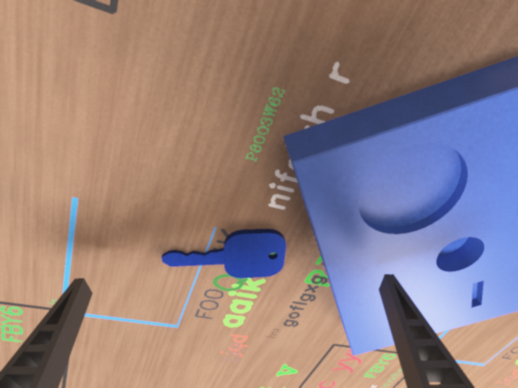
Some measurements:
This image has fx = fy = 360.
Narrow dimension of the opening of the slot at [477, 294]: 0.2 inches
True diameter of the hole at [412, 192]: 1.4 inches
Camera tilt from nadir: 36 degrees
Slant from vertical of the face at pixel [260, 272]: 90 degrees
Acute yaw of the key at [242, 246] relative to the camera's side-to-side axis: 3 degrees
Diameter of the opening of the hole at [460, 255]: 0.7 inches
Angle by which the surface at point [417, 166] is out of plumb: 90 degrees
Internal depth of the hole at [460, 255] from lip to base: 0.4 inches
